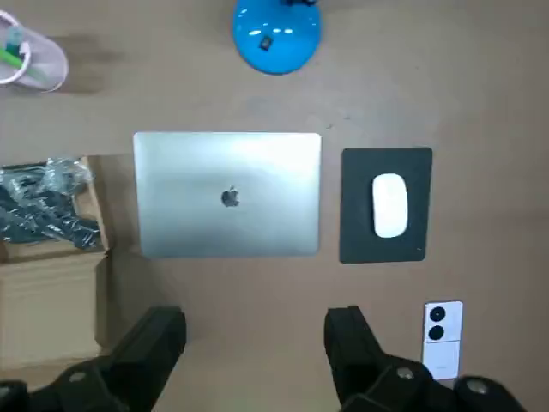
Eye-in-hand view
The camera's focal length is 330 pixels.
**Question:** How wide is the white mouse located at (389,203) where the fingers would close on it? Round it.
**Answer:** 0.06 meters.

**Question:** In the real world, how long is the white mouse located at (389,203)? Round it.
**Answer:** 0.11 meters.

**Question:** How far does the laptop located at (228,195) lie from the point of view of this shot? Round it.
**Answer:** 0.57 meters.

